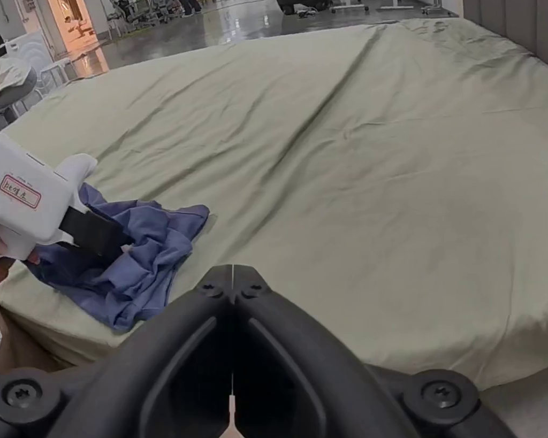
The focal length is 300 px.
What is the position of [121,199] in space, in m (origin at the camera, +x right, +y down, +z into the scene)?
(-0.243, -0.023, 0.449)

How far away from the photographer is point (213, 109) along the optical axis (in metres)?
0.633

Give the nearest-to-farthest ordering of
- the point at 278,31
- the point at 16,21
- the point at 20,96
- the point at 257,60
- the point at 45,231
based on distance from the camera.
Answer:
the point at 45,231, the point at 257,60, the point at 20,96, the point at 278,31, the point at 16,21

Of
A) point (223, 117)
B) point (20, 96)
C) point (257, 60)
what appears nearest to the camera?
point (223, 117)

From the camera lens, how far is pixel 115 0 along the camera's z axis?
4803 mm

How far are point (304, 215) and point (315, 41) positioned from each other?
79.5 cm

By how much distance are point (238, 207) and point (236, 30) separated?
3.935 metres

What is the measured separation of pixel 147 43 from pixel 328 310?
5305mm

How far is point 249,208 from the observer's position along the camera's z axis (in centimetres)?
40.0

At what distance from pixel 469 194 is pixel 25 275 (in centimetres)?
62.5

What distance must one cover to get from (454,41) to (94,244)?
1.037 m

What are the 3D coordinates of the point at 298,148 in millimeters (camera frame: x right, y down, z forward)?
(40, -110, 477)

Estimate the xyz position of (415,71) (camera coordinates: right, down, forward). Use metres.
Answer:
(0.351, -0.328, 0.622)

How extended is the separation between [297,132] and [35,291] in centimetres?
47.4

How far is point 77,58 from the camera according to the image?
4727 millimetres

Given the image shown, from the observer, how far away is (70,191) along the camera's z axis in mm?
233

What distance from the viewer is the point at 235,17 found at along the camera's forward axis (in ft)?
13.579

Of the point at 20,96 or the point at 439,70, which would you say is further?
the point at 20,96

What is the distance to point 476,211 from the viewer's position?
1.105 feet

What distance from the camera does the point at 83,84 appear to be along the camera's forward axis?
3.602 feet

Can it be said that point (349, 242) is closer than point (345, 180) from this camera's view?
Yes

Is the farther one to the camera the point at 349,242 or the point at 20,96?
the point at 20,96

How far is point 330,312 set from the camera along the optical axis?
291 mm
